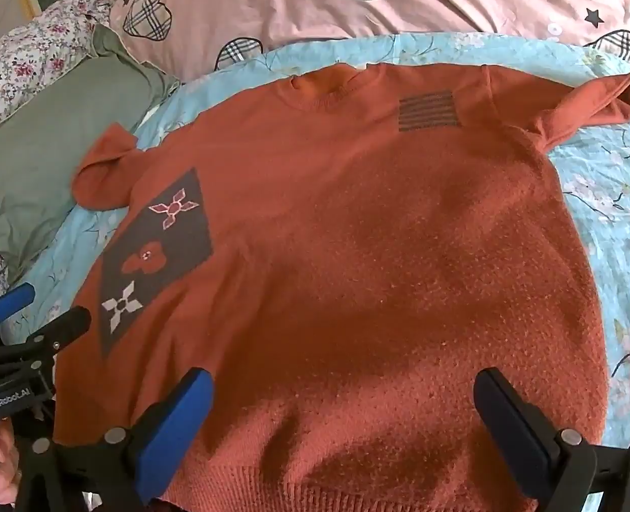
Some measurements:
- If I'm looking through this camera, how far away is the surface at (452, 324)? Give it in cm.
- 14.4 centimetres
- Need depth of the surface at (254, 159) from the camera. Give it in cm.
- 34.9 centimetres
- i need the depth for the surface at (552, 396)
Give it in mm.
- 97 millimetres
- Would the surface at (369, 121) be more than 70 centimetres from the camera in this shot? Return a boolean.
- False
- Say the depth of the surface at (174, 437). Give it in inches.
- 2.9 inches
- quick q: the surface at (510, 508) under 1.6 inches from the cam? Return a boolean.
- False
